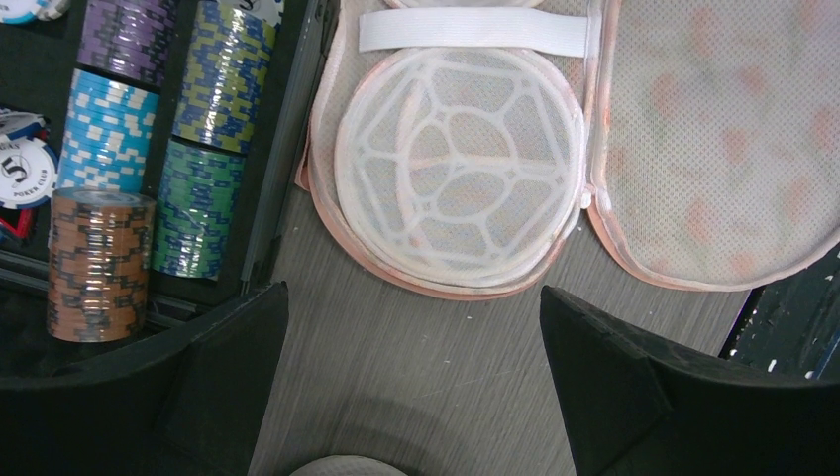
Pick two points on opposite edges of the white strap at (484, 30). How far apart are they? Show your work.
Actual size: about 13.3 cm
Edges: (359, 27), (586, 33)
Apparent size = sqrt((586 - 359)^2 + (33 - 27)^2) = 227 px
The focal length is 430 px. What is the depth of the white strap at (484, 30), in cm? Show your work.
Distance = focal length * actual size / apparent size = 430 * 13.3 / 227 = 25.2 cm
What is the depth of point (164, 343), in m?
0.089
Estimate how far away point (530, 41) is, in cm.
24.5
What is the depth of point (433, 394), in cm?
30.1
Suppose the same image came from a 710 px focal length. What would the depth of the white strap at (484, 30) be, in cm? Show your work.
Distance = focal length * actual size / apparent size = 710 * 13.3 / 227 = 41.6 cm
